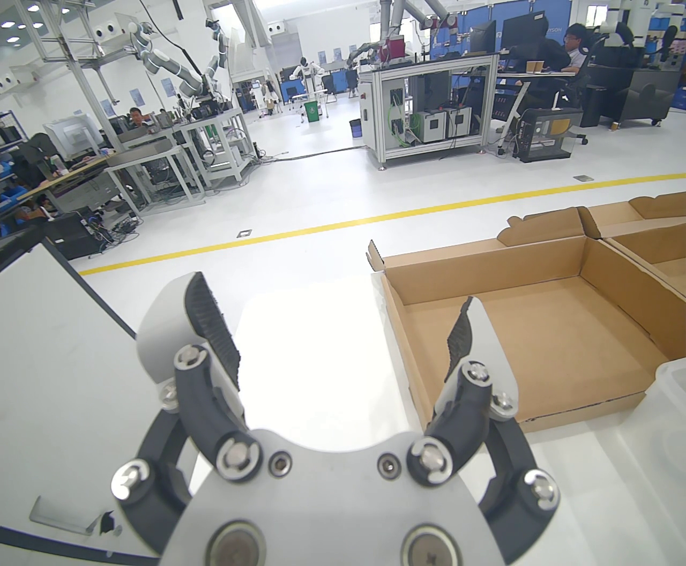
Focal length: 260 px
The point at 117,125 is at a depth of 3.35 m.
Along the camera's viewing axis, the point at 512,111 is 2.45 m out.
The image puts the point at 288,222 at a depth of 2.31 m.
The straight-line distance between the point at 358,206 and the point at 515,364 is 2.14 m.
The point at 515,364 is at a depth of 0.30 m.
The depth of the point at 201,497 is 0.05 m.
The estimated depth of the point at 419,49 from the camera is 3.14 m.
The scene depth at the point at 358,206 is 2.28 m.
